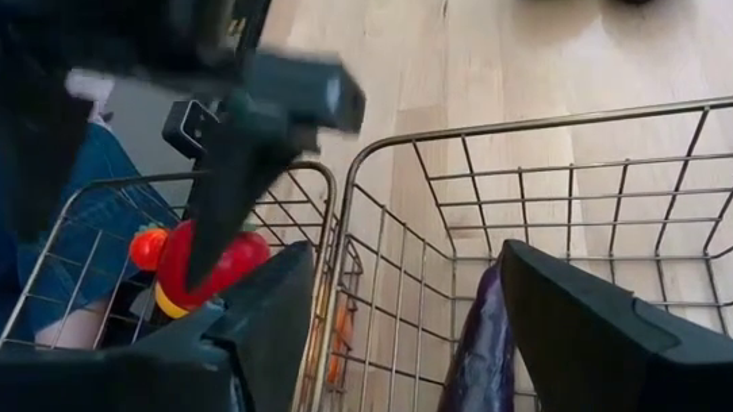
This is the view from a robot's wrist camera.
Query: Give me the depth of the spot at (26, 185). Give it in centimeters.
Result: 18.0 cm
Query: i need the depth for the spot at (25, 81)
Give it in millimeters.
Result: 167 mm
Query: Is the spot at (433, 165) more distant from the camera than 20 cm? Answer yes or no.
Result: yes
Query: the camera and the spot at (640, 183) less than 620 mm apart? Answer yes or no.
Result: yes
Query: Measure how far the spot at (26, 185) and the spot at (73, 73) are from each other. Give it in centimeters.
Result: 5.2 cm
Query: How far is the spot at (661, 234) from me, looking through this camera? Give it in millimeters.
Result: 273 mm
